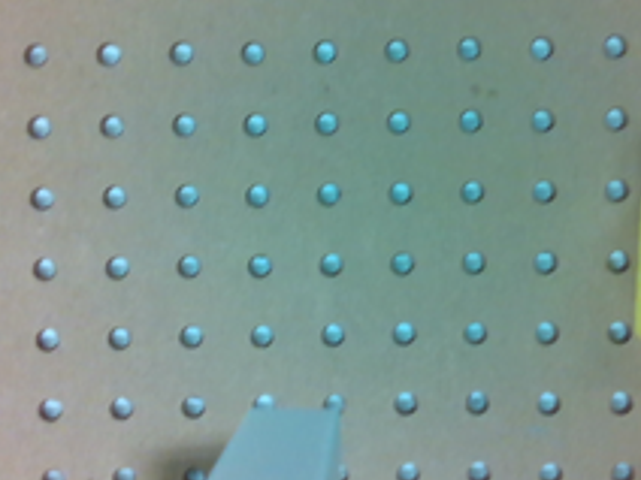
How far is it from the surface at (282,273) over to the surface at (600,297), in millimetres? 112 millimetres
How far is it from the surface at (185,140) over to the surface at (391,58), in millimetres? 78 millimetres
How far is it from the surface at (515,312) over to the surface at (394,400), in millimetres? 53 millimetres
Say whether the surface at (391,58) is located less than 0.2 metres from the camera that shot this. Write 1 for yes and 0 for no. 0
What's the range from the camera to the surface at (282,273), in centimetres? 33.1 centimetres
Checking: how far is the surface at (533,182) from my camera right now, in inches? 12.6 inches
